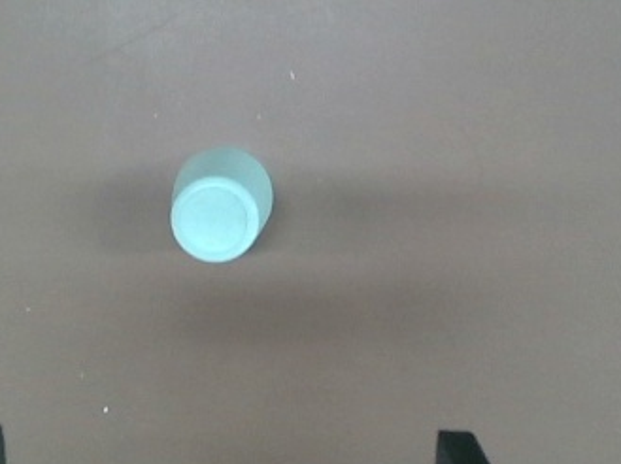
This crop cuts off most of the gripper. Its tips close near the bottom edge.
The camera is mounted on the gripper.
the light blue cup located at (223, 187) ahead of fingertips along the gripper's pointing direction ... 0.302m
offset from gripper axis to the light blue cup located at (223, 187) ... 0.020m left, 0.021m up
